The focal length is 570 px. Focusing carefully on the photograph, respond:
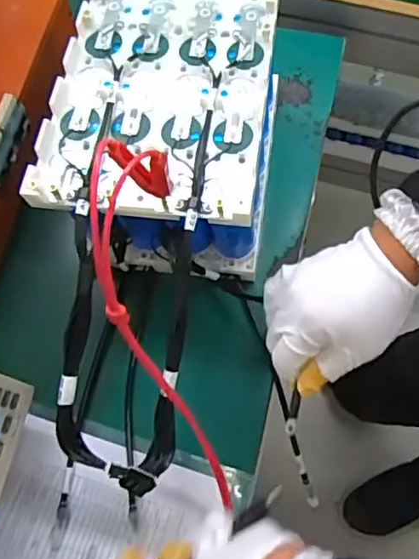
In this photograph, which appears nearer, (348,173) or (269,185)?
(269,185)

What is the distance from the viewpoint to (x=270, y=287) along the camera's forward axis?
1.528 feet

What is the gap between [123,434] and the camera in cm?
55.0

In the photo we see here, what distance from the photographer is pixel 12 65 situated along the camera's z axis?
0.577 meters

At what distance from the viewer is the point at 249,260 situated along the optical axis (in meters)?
0.557

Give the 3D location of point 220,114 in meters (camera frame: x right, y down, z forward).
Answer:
(0.009, -0.139, 0.461)

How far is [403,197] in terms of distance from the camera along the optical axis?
0.393 meters

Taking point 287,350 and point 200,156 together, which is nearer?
point 287,350

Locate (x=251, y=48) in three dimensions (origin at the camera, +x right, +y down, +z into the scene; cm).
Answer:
(3.7, -20.3, 47.4)

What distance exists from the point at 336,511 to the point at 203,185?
1.029 m

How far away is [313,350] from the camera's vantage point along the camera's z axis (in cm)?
40.3

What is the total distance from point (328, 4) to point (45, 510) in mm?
604

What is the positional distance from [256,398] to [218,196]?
205mm

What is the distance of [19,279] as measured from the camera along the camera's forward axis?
58.7 centimetres

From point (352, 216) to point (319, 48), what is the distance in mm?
760

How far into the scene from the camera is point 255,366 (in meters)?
0.553

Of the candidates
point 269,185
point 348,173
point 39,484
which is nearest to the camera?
point 39,484

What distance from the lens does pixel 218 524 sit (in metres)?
0.419

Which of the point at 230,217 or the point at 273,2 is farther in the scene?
the point at 273,2

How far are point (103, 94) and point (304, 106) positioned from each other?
25.4cm

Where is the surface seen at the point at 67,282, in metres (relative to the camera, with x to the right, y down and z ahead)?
(-0.141, -0.002, 0.610)

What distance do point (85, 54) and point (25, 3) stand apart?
157 mm

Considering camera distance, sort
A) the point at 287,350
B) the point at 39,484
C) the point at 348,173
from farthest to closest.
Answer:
the point at 348,173
the point at 39,484
the point at 287,350
